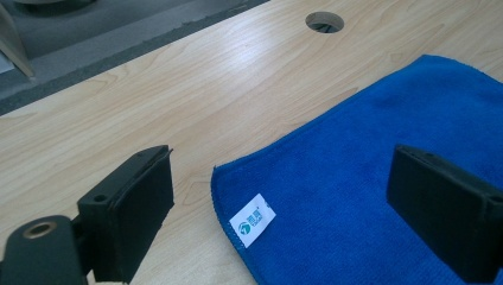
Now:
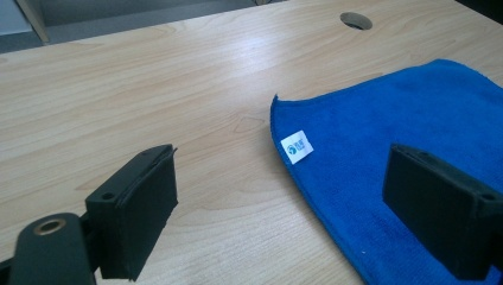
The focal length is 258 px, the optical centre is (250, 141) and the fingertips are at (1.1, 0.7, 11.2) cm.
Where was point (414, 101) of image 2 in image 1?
[397, 120]
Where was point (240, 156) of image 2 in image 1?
[189, 237]
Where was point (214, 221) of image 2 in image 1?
out of view
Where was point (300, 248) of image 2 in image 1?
out of view
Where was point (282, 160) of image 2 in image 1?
[234, 246]
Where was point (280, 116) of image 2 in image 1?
[229, 185]
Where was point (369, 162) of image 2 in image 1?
[344, 219]
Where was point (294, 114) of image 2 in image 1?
[249, 173]
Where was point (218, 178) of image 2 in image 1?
[164, 274]
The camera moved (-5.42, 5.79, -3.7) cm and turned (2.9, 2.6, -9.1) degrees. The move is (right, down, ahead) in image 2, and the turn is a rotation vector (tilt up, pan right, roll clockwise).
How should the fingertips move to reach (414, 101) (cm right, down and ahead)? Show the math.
In image 1: (397, 120)
Lens distortion: small
Corrected for the turn = (397, 120) rotated by (-2.9, -2.6, 9.1) degrees = (382, 155)
Disparity in y = 155 - 101 = 54 px
Pixels from centre = 155 - 141 = 14 px
Depth = (focal length * move down - pixels from centre * move ahead) / disparity = (258 * 5.79 - 14 * (-3.7)) / 54 = (1493.82 - (-51.8)) / 54 = 1545.62 / 54 = 28.6 cm
Right of the camera ~ 18.4 cm
Down from the camera ~ -4.5 cm
Offset = (right, down, depth) - fingertips = (18.4, -4.5, 28.6) - (1.1, 0.7, 11.2) = (17.3, -5.2, 17.4) cm
If I closed now, would that point be between the fingertips? no
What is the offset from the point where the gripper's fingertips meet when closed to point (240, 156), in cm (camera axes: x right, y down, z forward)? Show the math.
In image 1: (189, 237)
Lens distortion: small
Corrected for the turn = (189, 237) rotated by (-2.9, -2.6, 9.1) degrees = (159, 241)
Disparity in y = 241 - 156 = 85 px
Pixels from centre = 241 - 141 = 100 px
Depth = (focal length * move down - pixels from centre * move ahead) / disparity = (258 * 5.79 - 100 * (-3.7)) / 85 = (1493.82 - (-370)) / 85 = 1863.82 / 85 = 21.9 cm
Right of the camera = (x - centre x) * depth / focal length = (240 - 250) * 21.9 / 258 = -0.8 cm
Down from the camera = (y - centre y) * depth / focal length = (156 - 141) * 21.9 / 258 = 1.3 cm
Offset = (right, down, depth) - fingertips = (-0.8, 1.3, 21.9) - (1.1, 0.7, 11.2) = (-1.9, 0.6, 10.7) cm
If I closed now, would that point be between the fingertips? no
